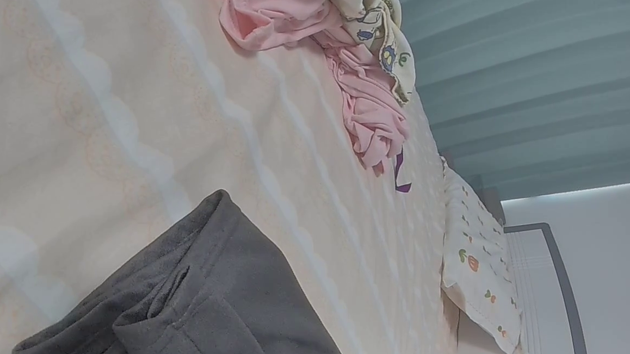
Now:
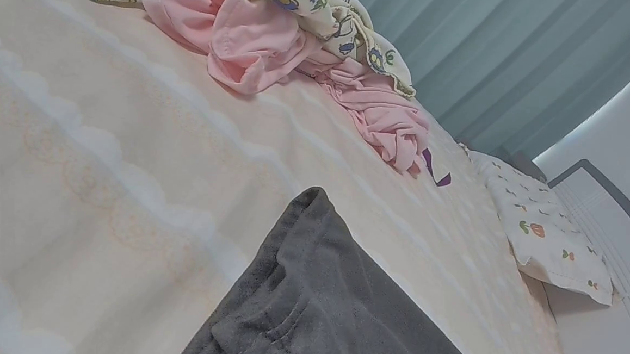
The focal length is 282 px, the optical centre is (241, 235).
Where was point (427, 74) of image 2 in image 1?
[442, 80]
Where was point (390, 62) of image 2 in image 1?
[401, 63]
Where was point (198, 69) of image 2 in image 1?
[210, 11]
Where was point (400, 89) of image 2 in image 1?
[397, 93]
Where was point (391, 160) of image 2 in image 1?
[361, 153]
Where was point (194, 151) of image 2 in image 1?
[176, 97]
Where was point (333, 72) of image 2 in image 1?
[343, 51]
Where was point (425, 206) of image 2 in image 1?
[374, 204]
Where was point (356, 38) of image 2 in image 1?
[377, 30]
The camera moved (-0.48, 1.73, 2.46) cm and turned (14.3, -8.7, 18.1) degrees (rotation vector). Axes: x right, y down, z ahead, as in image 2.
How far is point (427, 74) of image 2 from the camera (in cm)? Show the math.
In image 1: (442, 80)
Lens distortion: too large to triangulate
Estimated depth ≈ 112.6 cm
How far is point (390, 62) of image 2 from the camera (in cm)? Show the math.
In image 1: (401, 63)
Lens distortion: too large to triangulate
Estimated depth ≈ 32.4 cm
